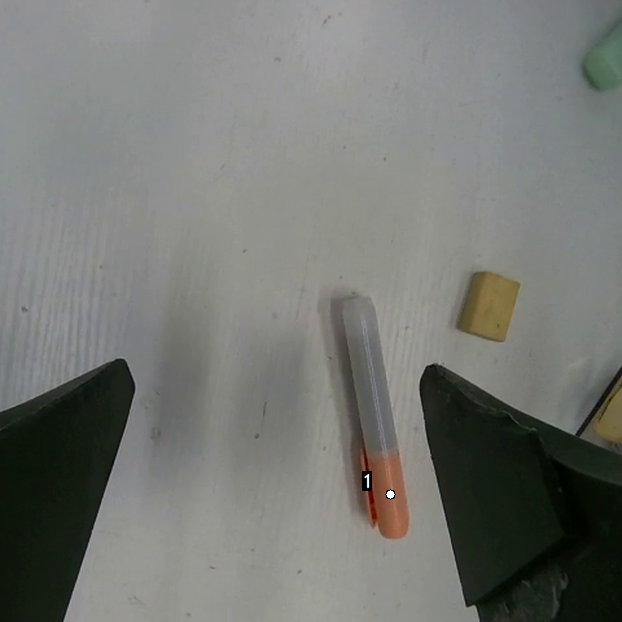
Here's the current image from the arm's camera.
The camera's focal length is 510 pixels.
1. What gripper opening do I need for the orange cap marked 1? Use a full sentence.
The true width of the orange cap marked 1 is 1.9 centimetres.
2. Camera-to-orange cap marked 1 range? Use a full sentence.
Seen from the camera, the orange cap marked 1 lies at a depth of 24.2 centimetres.
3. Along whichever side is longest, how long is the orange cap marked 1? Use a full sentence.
The overall length of the orange cap marked 1 works out to 4.1 centimetres.
